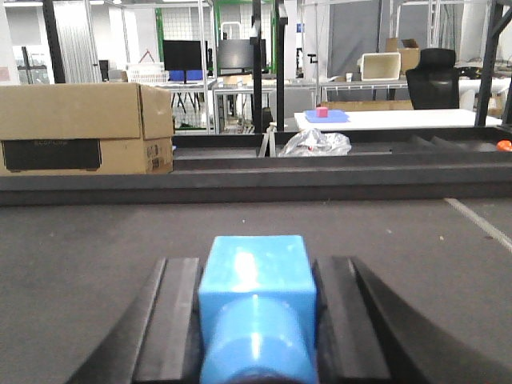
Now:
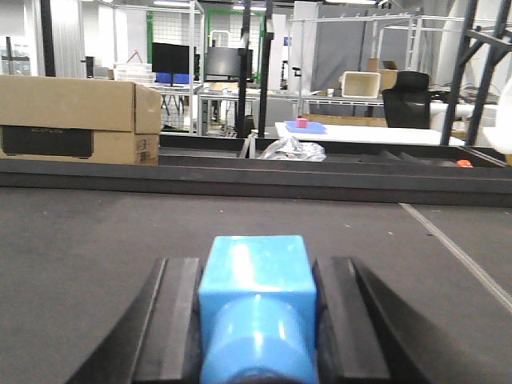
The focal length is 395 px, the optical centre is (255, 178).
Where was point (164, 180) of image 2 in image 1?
[179, 188]
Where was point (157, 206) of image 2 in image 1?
[172, 219]
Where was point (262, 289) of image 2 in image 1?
moved
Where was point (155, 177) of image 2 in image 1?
[169, 186]
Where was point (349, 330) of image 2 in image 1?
on the gripper
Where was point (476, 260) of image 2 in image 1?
out of view
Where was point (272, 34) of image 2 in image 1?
[285, 18]
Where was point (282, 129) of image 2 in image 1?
[302, 120]
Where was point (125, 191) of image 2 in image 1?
[138, 203]
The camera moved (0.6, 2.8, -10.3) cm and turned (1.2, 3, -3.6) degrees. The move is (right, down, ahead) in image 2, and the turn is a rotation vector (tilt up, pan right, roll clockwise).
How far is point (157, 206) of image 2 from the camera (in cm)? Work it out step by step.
Same point in image 1: (172, 219)
Lens distortion: small
Corrected for the turn = (172, 219) rotated by (-1.2, -3, 3.6) degrees = (147, 222)
Parallax in y = 222 - 206 = 16 px
Pixels from centre = 222 - 178 = 44 px
Depth = (focal length × move down - pixels from centre × move ahead) / parallax = (395 × 2.8 - 44 × (-10.3)) / 16 = (1106 - (-453.2)) / 16 = 1559.2 / 16 = 97.5 cm
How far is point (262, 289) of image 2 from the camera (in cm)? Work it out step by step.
Same point in image 1: it moved, so can't triangulate
Estimated depth ≈ 9.5 cm
